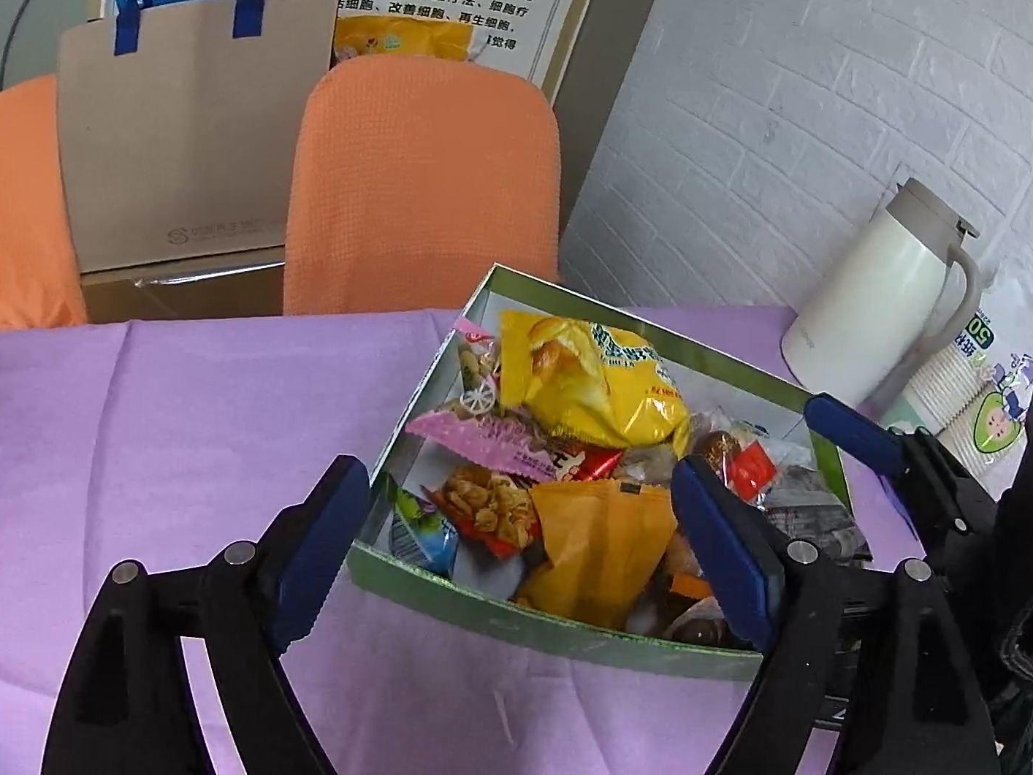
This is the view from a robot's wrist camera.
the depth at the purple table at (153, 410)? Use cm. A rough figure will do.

Around 21 centimetres.

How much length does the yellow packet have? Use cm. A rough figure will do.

It comes to about 9 centimetres.

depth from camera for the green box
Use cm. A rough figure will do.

It's 14 centimetres away.

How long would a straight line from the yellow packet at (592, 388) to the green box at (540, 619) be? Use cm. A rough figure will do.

It comes to 10 centimetres.

